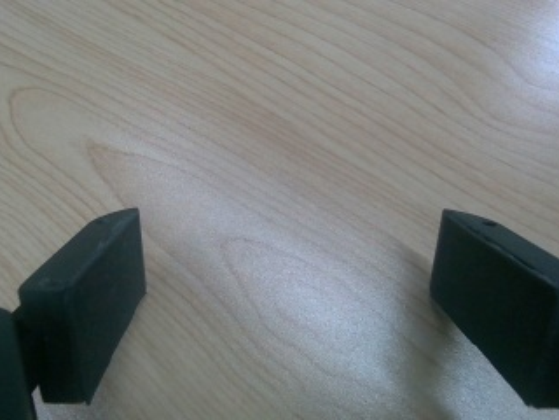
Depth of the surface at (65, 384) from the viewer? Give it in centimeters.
Roughly 6.0cm
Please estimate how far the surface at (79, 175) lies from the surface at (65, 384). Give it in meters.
Roughly 0.074m
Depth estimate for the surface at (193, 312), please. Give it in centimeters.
Roughly 9.8cm
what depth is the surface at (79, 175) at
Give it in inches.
Roughly 4.6in
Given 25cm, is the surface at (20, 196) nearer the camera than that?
Yes
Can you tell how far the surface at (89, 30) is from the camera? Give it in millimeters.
Roughly 149mm
